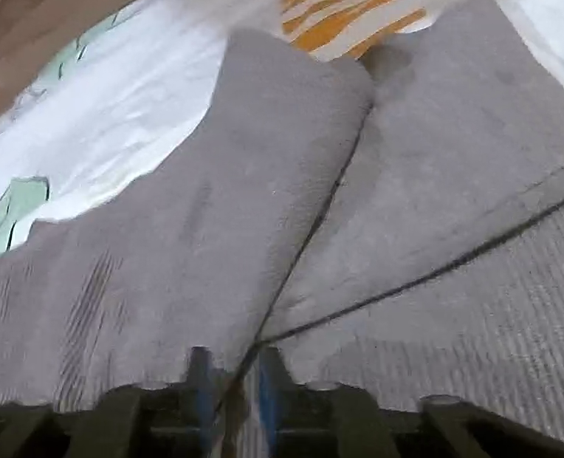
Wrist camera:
Input: For this image, determine the depth of point x=458, y=218. (Unit: cm) Say it as you would aloud.
Output: seventeen centimetres
Input: Please report the distance between the lens and point x=328, y=358. (Unit: cm) Say it as you would aloud.
Output: seventeen centimetres
Input: How much distance separates the camera from point x=454, y=125? (Unit: cm) Say it as you would aloud.
Output: twenty centimetres
Input: Camera-to-point x=532, y=113 range? (Unit: cm) Say it as you would aloud.
Output: eighteen centimetres
